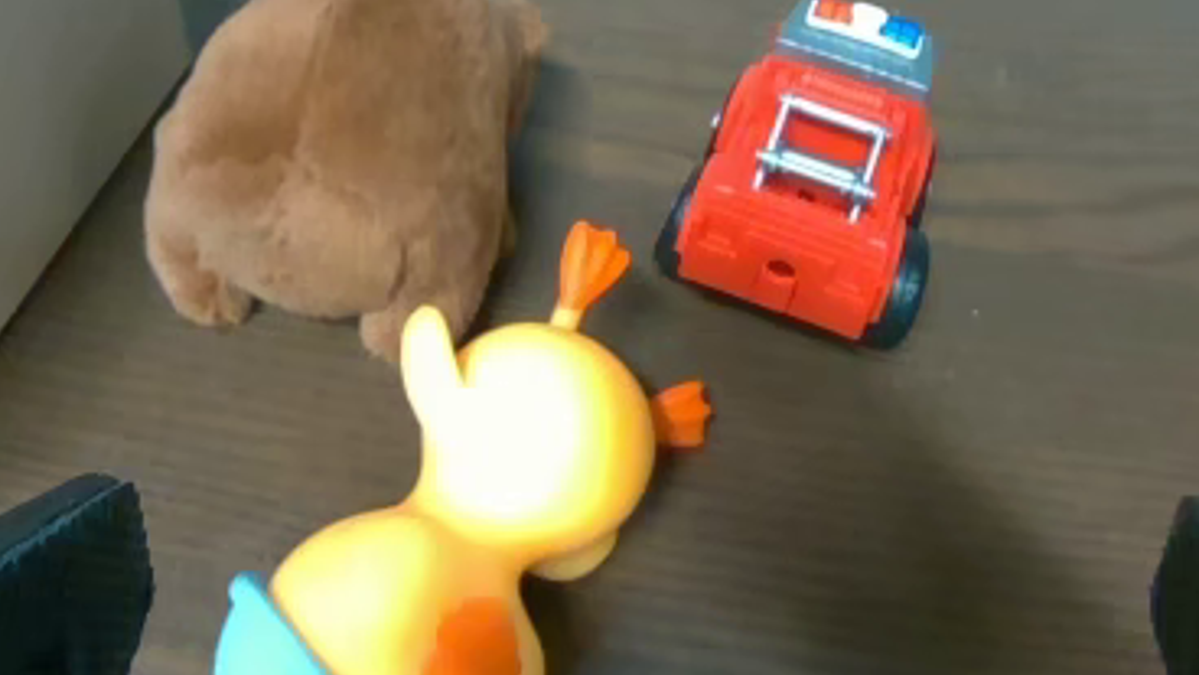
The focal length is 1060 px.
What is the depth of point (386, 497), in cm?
24.3
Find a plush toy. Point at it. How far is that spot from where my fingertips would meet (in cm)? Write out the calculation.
Where the fingertips would meet: at (633, 576), depth ≈ 9.5 cm
Plush toy: at (330, 141), depth ≈ 23.0 cm
Forward = object depth - fingertip depth = 23.0 - 9.5 = 13.5 cm
Right of the fingertips ≈ -6.6 cm
Down from the fingertips ≈ -4.5 cm
Total distance = √(forward² + right² + down²) = √(13.5² + (-6.6)² + (-4.5)²) = 15.7 cm
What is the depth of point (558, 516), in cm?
20.9
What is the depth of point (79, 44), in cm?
26.9
